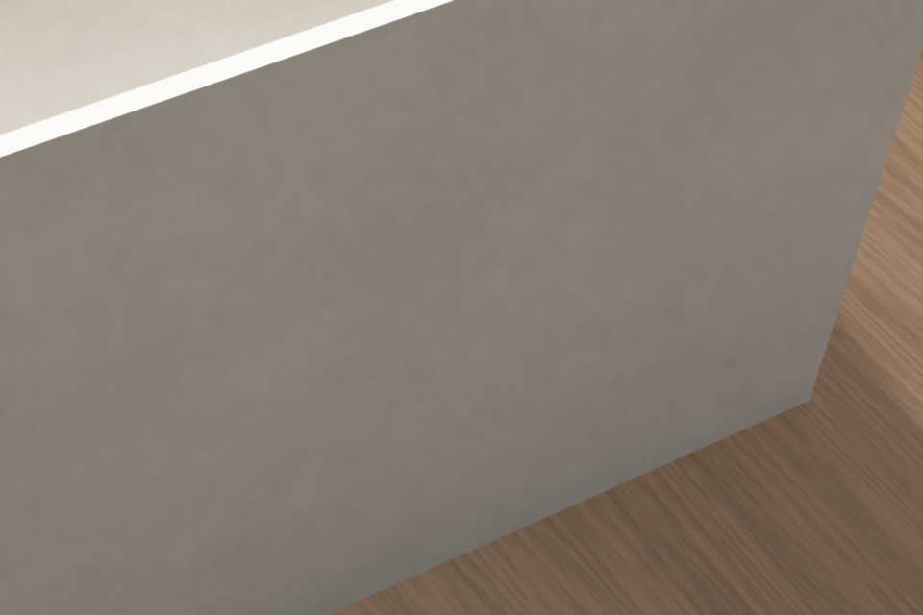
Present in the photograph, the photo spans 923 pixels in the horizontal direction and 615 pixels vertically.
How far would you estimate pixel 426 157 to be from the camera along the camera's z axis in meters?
0.326

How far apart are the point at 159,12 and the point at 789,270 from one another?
0.911ft

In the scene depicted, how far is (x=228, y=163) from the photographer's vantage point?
0.301 m

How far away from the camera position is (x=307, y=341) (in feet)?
1.167

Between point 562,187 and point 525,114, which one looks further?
point 562,187

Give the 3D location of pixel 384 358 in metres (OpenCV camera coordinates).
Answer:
(-0.018, 0.012, 0.375)

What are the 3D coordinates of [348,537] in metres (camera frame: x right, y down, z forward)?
(-0.030, 0.061, 0.434)

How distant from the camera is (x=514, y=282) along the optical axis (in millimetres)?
376

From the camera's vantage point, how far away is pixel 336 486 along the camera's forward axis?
410 mm

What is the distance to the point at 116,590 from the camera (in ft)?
1.309

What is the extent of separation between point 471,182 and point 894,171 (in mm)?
265

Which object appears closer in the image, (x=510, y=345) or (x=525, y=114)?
(x=525, y=114)

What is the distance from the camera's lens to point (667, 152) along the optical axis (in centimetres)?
36.5

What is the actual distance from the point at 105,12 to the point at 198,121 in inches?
13.06

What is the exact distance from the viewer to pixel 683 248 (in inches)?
15.74

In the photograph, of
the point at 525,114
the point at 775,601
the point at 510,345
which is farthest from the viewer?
the point at 775,601

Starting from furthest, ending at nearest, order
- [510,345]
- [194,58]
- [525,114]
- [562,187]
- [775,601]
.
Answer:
[194,58] > [775,601] > [510,345] > [562,187] > [525,114]

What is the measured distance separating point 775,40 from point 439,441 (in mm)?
135

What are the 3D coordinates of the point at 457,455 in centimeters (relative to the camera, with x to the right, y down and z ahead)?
(-0.1, 3.9, 42.7)

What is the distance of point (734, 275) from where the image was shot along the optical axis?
1.385 ft

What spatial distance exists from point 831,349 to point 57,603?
255mm

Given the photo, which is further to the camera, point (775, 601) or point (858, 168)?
point (775, 601)

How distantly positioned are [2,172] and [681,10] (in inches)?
5.42
